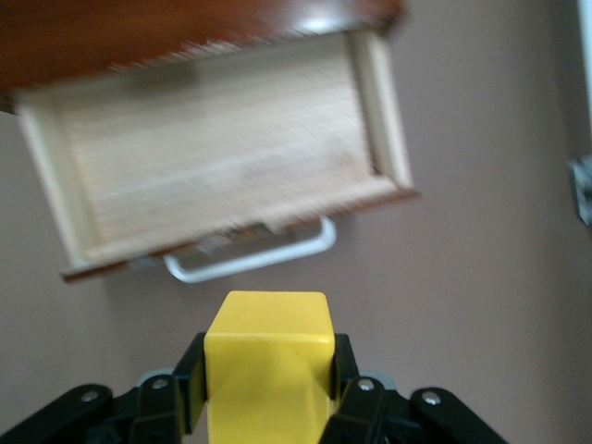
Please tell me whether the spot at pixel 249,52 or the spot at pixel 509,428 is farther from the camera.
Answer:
I think the spot at pixel 509,428.
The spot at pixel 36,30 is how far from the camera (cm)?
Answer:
Looks like 26.6cm.
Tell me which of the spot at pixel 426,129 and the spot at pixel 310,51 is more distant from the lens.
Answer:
It would be the spot at pixel 426,129.
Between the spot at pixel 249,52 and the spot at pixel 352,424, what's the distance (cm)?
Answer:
About 35.6cm apart.
